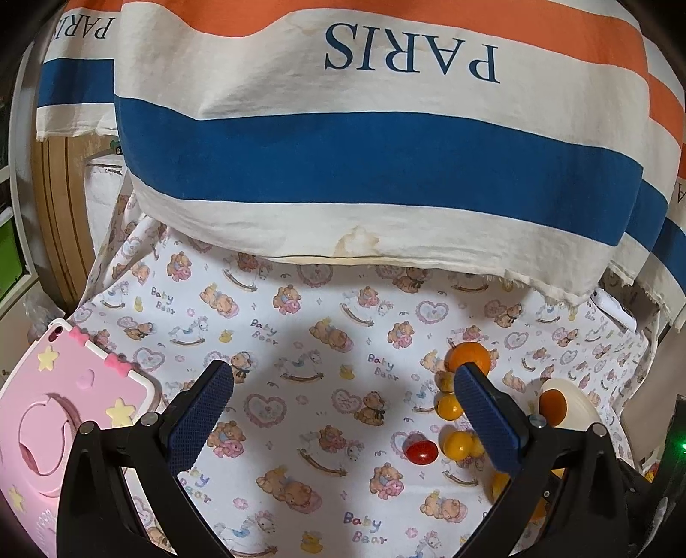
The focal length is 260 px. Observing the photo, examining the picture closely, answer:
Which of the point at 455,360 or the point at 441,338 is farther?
the point at 441,338

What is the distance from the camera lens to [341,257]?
0.180m

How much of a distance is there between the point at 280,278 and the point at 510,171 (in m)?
0.231

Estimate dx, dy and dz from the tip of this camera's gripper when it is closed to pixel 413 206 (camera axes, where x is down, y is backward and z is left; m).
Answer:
(-0.088, -0.034, -0.048)

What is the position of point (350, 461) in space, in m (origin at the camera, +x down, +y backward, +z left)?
(0.142, -0.180, -0.007)

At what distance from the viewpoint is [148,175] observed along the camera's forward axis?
135mm

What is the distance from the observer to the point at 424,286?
25.8cm

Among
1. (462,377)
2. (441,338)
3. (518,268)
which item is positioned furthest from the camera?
(441,338)

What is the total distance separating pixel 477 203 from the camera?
155 mm

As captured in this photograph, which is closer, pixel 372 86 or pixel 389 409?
pixel 372 86

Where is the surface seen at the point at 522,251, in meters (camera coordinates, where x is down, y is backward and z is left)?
(-0.025, -0.154, -0.128)

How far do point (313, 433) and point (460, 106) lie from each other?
0.878ft

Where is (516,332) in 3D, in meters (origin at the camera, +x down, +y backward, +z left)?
(0.056, -0.272, -0.218)

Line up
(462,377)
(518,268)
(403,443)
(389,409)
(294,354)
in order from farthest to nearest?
(294,354), (389,409), (403,443), (518,268), (462,377)

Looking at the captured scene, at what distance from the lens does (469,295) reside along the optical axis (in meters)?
0.253

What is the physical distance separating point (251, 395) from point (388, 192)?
195 millimetres

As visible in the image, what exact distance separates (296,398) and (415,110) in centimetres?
24.4

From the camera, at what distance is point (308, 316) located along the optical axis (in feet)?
0.930

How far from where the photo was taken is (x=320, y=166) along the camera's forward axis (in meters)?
0.160

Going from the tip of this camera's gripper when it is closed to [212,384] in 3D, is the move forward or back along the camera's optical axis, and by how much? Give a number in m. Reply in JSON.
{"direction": "back", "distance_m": 0.044}

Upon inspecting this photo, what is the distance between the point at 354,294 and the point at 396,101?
0.619 ft

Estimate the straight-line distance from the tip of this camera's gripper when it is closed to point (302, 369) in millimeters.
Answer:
128

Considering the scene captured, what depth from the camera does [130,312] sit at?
247 mm

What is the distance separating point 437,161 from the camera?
0.486 feet

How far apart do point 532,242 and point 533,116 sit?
91 millimetres

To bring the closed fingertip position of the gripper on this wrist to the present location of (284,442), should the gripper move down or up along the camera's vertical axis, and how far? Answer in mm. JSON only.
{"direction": "down", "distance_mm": 89}

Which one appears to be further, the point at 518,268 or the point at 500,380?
the point at 500,380
